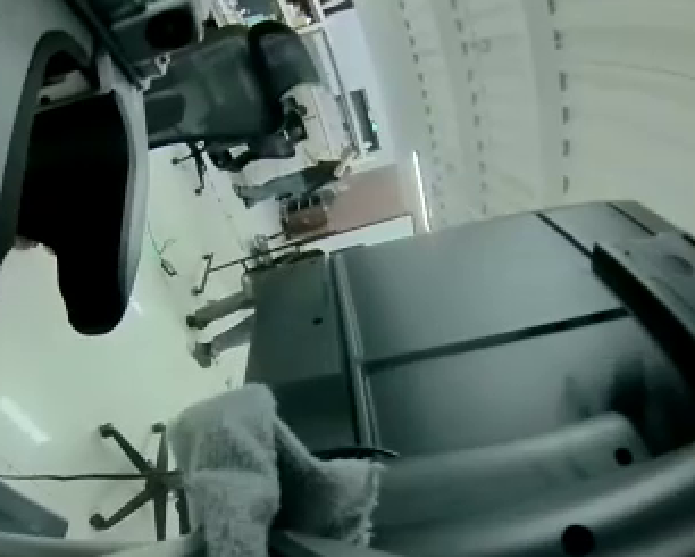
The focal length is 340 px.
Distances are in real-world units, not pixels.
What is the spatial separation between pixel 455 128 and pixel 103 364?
430.4 cm

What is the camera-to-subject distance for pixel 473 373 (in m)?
0.315

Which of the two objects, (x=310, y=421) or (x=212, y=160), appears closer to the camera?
(x=310, y=421)

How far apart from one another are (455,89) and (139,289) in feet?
12.257

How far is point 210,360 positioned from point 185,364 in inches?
14.45

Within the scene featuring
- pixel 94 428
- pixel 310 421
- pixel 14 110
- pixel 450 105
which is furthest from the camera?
pixel 450 105

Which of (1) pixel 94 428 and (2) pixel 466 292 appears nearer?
(2) pixel 466 292

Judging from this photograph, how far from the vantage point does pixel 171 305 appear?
2.109m

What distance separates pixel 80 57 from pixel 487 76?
3934 mm

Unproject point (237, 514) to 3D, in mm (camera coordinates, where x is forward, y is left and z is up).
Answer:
(78, 29, -66)

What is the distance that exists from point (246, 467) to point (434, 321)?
32.5cm

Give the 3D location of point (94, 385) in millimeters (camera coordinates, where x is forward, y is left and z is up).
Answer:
(1200, 1112, -437)

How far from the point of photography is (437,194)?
5498 millimetres

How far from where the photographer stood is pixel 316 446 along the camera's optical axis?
262 millimetres

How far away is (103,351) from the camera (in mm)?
1339

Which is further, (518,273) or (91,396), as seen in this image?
(91,396)

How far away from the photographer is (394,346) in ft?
1.204

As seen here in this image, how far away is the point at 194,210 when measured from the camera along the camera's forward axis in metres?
2.992

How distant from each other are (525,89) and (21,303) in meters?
3.543

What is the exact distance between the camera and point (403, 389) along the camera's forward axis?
1.033 ft

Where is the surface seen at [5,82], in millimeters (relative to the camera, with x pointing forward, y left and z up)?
(54, 75, 53)

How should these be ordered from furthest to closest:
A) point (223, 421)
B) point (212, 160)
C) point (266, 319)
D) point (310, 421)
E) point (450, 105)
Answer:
point (450, 105) → point (212, 160) → point (266, 319) → point (310, 421) → point (223, 421)

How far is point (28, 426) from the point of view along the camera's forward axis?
0.788 metres
